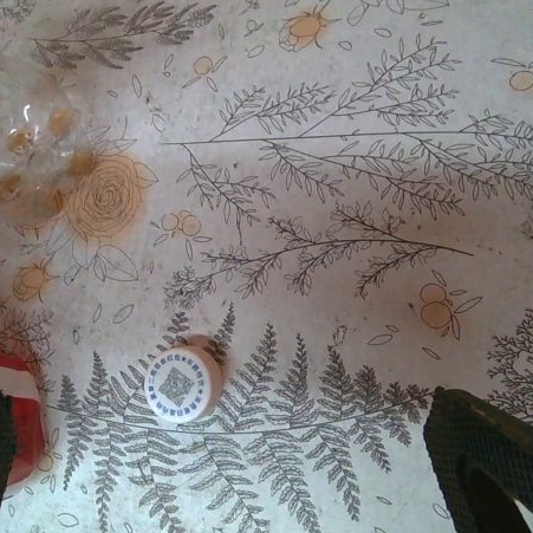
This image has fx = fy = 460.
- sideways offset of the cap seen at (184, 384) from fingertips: Left 13 mm
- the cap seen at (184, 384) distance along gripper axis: 68 mm
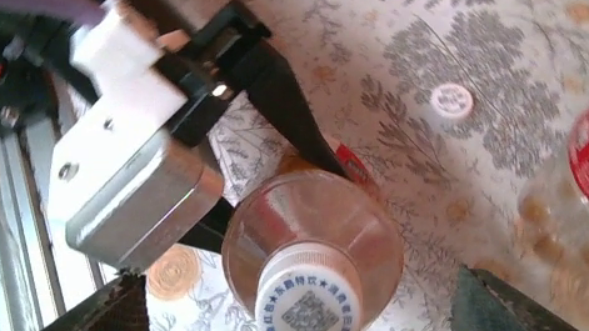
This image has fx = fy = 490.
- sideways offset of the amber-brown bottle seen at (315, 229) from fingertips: Right 6 mm
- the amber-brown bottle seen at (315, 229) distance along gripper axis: 62 mm
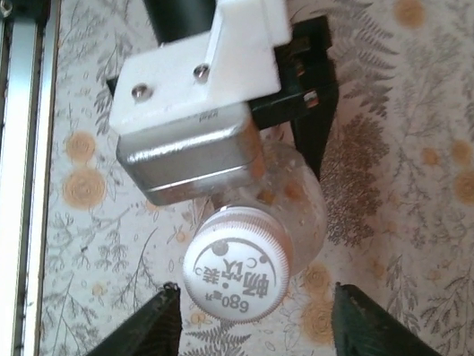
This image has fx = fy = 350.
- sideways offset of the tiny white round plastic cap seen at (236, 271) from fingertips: Left 6 mm
